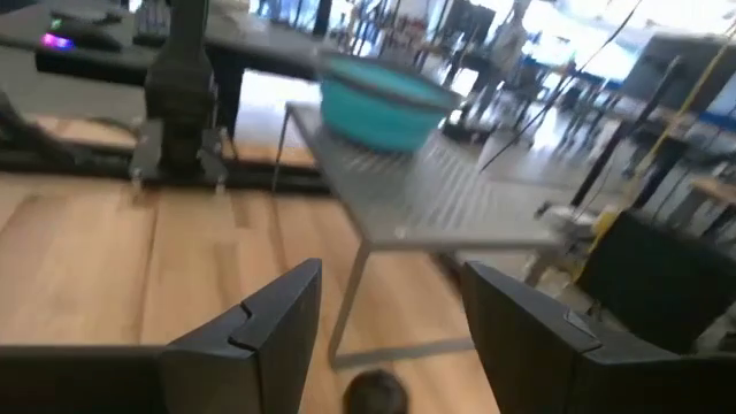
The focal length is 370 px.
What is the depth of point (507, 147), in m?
4.80
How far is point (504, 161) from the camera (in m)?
4.35
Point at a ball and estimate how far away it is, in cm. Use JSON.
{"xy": [378, 392], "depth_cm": 29.7}
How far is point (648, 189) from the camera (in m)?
2.56
